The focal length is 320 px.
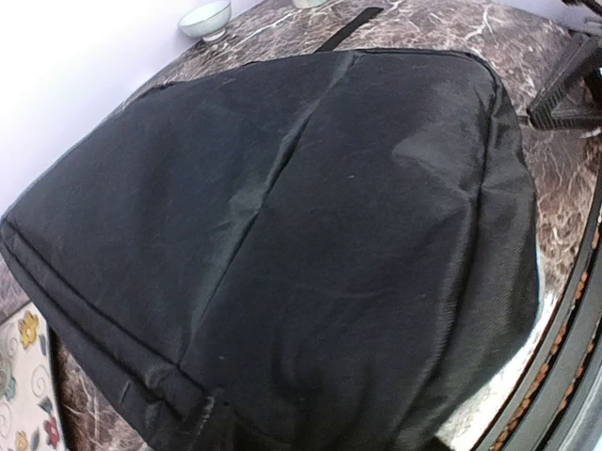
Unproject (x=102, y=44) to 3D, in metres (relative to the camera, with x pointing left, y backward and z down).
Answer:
(0.357, -0.468, -0.343)

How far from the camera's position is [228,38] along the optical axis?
0.539 m

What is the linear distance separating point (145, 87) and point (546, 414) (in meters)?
0.724

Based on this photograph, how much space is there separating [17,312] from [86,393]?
0.705 feet

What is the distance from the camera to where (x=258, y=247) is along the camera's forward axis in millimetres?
160

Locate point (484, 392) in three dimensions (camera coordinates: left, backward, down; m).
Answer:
(-0.130, -0.172, 0.112)

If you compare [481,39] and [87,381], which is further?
[481,39]

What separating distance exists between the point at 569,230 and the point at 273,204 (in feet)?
0.813

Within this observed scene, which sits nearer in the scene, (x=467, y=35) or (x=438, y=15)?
(x=467, y=35)

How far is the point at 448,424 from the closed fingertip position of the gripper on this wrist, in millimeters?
148

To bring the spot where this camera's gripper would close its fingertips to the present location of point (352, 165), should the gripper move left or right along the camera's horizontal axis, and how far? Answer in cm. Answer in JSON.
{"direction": "right", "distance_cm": 2.8}

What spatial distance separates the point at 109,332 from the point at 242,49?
1.644 feet

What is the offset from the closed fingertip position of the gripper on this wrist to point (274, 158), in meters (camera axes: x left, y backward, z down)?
(0.013, -0.095, -0.094)

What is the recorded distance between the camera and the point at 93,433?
0.736 feet

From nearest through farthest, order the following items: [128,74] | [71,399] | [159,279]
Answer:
1. [159,279]
2. [71,399]
3. [128,74]

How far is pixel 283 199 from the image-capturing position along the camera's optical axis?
0.556 ft

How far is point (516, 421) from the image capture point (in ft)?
0.509

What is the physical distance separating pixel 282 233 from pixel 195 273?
5.2 centimetres

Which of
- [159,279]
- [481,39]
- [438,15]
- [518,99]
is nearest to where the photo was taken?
[159,279]

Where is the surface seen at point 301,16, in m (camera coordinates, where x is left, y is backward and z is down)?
(-0.016, -0.514, -0.392)

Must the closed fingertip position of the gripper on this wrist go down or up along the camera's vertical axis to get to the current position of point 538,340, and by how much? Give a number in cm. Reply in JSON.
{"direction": "down", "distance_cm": 2.8}

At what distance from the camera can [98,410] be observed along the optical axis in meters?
0.236

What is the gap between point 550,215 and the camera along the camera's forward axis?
0.216 m

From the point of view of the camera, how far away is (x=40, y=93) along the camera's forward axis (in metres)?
0.428

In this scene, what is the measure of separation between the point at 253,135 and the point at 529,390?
0.858 ft

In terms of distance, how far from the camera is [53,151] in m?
0.499

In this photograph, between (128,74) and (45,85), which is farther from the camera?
(128,74)
